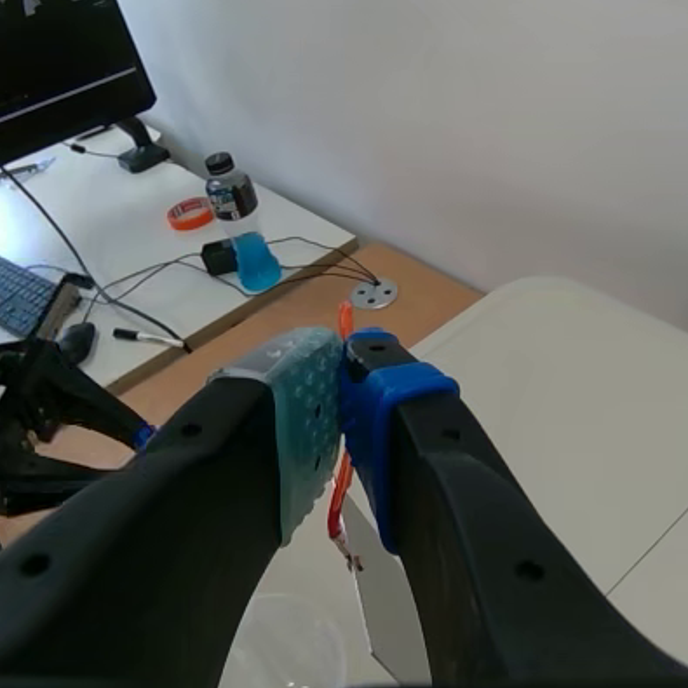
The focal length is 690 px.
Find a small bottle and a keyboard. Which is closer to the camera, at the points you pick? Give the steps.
Small bottle: pixel (232, 194), depth ≈ 99.9 cm
Keyboard: pixel (23, 293), depth ≈ 119.6 cm
Compare the depths: 99.9 < 119.6
Closer: small bottle
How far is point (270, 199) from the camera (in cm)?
133.5
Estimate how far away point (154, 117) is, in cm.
166.8
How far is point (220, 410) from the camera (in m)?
0.096
